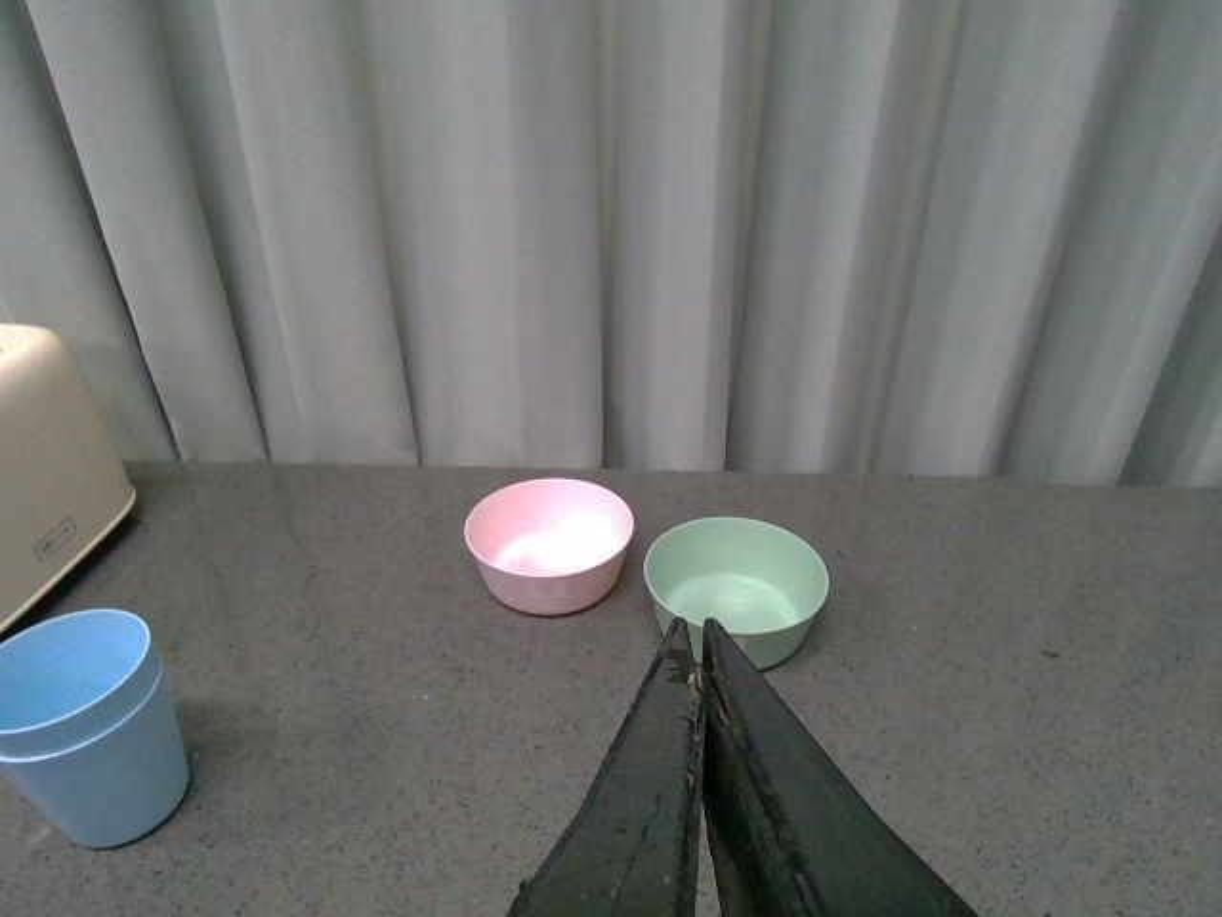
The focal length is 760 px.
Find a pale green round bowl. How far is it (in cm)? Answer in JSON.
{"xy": [739, 572], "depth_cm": 54.7}
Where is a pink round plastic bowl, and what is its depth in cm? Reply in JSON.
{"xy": [548, 539], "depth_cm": 59.4}
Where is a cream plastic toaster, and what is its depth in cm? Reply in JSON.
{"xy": [65, 488], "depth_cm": 54.3}
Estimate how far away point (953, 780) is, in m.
0.410
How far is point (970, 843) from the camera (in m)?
0.378
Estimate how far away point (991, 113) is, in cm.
57.0
